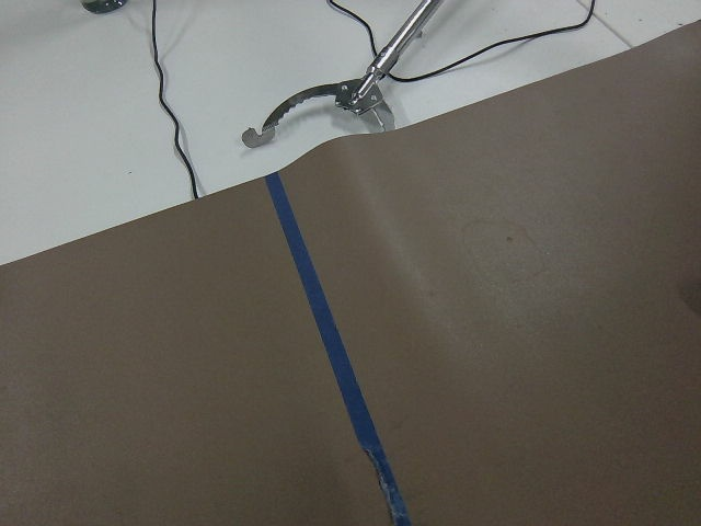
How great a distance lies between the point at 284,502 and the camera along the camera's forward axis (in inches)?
9.61

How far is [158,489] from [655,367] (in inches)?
10.12

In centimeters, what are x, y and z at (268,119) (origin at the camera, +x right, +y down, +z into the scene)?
(-8.4, -15.0, 52.3)

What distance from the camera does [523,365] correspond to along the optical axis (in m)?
0.26

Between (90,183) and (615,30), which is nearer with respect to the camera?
(90,183)

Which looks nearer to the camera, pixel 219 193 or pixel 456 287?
pixel 456 287

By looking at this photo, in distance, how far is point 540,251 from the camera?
30.0 cm

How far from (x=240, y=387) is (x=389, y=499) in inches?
3.85

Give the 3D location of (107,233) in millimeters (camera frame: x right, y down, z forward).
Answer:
(-166, -22, 349)

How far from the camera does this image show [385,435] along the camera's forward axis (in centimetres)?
25.4

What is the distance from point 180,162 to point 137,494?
35.8cm

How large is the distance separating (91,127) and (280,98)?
0.22 metres

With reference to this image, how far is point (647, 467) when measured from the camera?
232 mm

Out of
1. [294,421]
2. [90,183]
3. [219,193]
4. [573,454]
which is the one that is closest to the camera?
[573,454]

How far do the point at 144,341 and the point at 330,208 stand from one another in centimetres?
14.0

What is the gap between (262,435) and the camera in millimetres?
263

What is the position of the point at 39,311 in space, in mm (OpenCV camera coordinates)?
(-197, 29, 322)

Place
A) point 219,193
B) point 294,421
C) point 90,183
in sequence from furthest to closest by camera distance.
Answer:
1. point 90,183
2. point 219,193
3. point 294,421

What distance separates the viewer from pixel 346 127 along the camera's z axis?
0.53 metres

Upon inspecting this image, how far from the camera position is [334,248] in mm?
318

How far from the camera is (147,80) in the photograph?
0.61 meters

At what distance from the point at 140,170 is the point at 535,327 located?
16.81 inches

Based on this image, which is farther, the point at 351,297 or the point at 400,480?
the point at 351,297
